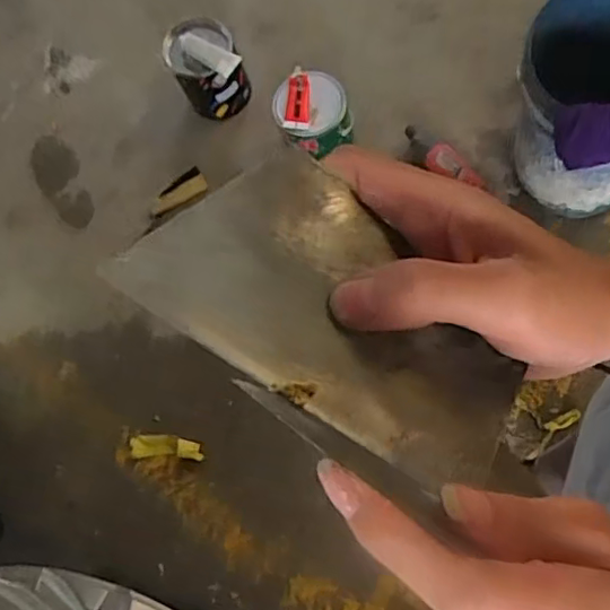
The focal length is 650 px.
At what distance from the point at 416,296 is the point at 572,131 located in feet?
3.44

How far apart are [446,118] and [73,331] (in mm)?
991

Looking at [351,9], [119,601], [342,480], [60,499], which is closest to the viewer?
[342,480]

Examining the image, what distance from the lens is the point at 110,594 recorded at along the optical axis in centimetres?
120.4

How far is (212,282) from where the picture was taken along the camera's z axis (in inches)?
8.01

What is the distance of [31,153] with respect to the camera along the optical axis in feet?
5.88

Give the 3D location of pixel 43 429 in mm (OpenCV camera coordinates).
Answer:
(-566, 283, 1519)

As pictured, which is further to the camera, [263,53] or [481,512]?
[263,53]

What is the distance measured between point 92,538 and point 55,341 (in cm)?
44.2

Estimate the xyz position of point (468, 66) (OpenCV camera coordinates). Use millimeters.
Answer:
(422, -599, 1693)

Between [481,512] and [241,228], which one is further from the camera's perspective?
[241,228]

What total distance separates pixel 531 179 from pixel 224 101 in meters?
0.74

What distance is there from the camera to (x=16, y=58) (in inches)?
75.62

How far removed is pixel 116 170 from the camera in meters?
1.88

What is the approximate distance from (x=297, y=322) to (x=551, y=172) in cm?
122.8

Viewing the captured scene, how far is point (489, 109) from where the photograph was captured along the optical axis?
1602 millimetres

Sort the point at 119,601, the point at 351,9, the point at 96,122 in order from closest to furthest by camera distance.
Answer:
the point at 119,601, the point at 351,9, the point at 96,122

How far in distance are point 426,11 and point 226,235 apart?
1610mm

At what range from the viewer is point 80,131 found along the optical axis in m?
1.83

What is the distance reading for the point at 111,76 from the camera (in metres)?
1.82

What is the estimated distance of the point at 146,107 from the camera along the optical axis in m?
1.87

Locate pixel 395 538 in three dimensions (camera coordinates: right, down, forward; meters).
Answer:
(0.022, 0.057, 0.152)

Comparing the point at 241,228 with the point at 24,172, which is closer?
the point at 241,228
